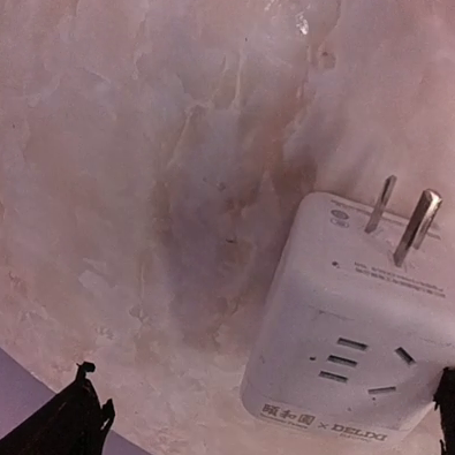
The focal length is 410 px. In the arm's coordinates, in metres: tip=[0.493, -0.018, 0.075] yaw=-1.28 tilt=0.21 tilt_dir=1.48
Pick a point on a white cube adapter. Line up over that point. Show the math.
White cube adapter: pixel (361, 326)
Spot straight below the gripper: (274, 378)
Error right in the image: about 0.022 m
Error up in the image: about 0.020 m
Image right, in the arm's axes = (cos(yaw), sin(yaw)) = (cos(-1.28), sin(-1.28)) = (0.287, -0.958)
Image up, in the arm's axes = (-sin(yaw), cos(yaw)) = (0.958, 0.287)
Move = error right * image right + error up * image up = 0.022 * (0.287, -0.958) + 0.020 * (0.958, 0.287) = (0.025, -0.015) m
Target = tip + move = (0.493, -0.018) + (0.025, -0.015) = (0.518, -0.033) m
Length of the move = sqrt(0.025^2 + (-0.015)^2) = 0.029 m
Lined up already (within 0.02 m)? 0.029 >= 0.02, so no
